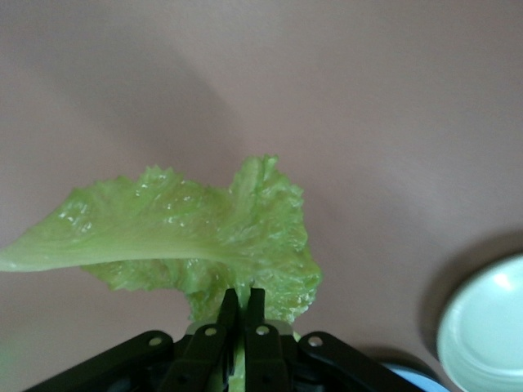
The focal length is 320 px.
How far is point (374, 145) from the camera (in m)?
0.292
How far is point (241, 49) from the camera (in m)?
0.273
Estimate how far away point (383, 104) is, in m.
0.280
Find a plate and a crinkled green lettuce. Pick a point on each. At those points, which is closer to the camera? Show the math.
Plate: pixel (480, 334), depth: about 34.1 cm
Crinkled green lettuce: pixel (164, 230), depth: about 14.6 cm
Compare the depths: 14.6 < 34.1
Closer to the camera: crinkled green lettuce
